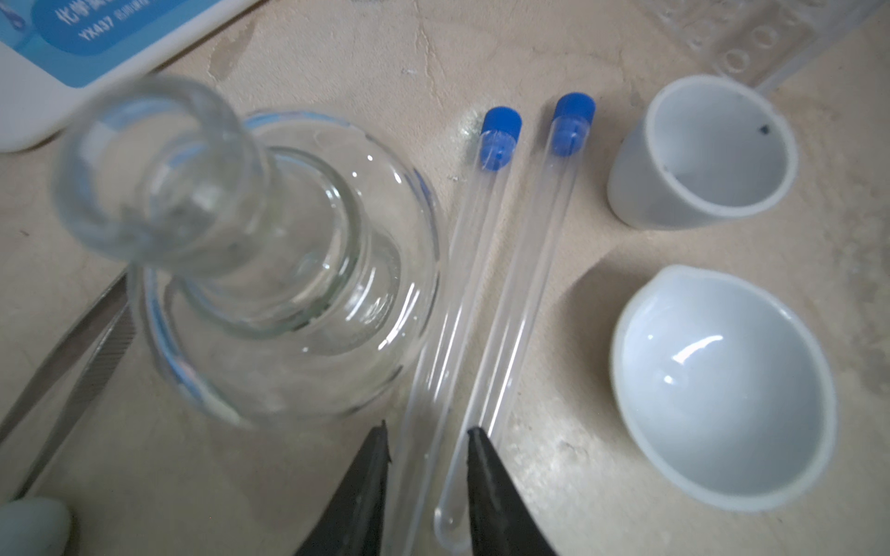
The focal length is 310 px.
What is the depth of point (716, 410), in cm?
10.4
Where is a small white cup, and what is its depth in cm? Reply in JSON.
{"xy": [706, 163], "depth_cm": 11.2}
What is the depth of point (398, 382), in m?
0.12
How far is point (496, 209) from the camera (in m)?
0.13
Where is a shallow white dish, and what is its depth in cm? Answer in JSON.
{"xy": [721, 375], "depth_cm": 10.6}
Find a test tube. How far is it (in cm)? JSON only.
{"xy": [492, 396], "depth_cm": 11.5}
